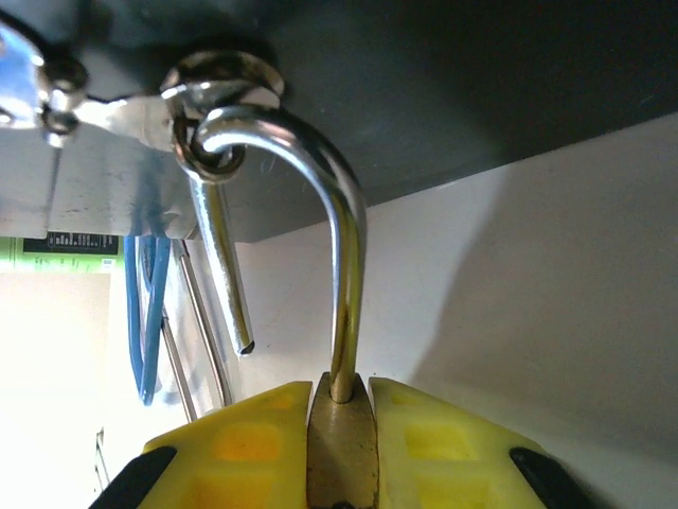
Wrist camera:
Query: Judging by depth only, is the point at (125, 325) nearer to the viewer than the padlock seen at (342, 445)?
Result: no
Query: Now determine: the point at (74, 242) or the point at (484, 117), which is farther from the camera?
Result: It's the point at (74, 242).
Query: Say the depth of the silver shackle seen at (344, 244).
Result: 6.0 cm, roughly.
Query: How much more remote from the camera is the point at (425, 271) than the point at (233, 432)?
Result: The point at (425, 271) sits 2.3 cm further back.
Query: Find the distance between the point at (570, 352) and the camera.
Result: The depth is 6.8 cm.
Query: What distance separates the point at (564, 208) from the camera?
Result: About 7.0 cm.
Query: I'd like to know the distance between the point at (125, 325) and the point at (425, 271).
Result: It's about 39.5 cm.
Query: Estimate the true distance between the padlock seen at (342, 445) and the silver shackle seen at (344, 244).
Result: ~3.6 cm
